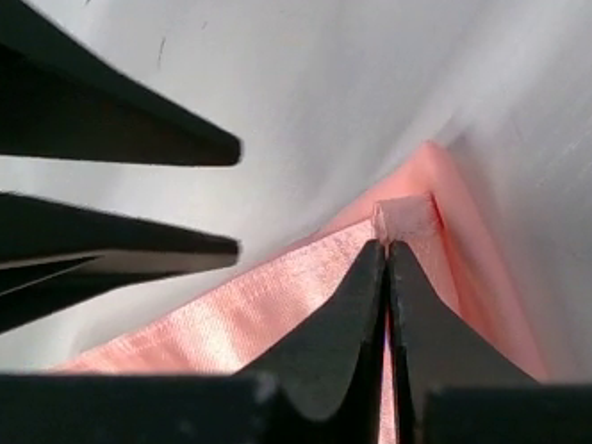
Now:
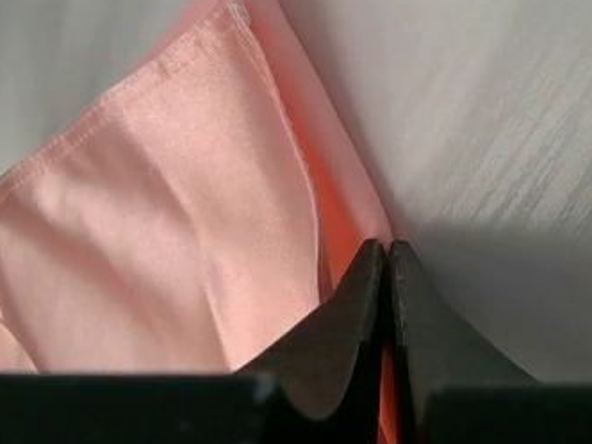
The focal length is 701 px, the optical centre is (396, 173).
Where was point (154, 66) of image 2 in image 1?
[314, 254]
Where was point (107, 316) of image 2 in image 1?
out of view
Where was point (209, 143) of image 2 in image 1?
hidden
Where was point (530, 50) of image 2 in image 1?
out of view
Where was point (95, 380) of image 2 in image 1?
on the gripper
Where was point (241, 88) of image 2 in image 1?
hidden
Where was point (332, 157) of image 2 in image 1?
hidden
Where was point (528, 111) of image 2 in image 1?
out of view
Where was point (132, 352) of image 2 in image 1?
out of view
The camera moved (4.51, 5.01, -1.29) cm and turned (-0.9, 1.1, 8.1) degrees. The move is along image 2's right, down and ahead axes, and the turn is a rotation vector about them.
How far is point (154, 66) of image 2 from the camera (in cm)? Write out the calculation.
In image 1: (314, 254)
Lens distortion: small
With the camera's turn undone = (314, 254) rotated by (0.9, -1.1, -8.1) degrees = (312, 255)
Disparity in y = 255 - 66 = 189 px
Pixels from centre = 255 - 173 = 82 px
Depth = (focal length * move down - pixels from centre * move ahead) / disparity = (701 * 5.01 - 82 * (-1.29)) / 189 = (3512.01 - (-105.78)) / 189 = 3617.79 / 189 = 19.1 cm
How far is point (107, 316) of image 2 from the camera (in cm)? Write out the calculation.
In image 1: out of view, so can't triangulate
Depth by eye: about 21.8 cm
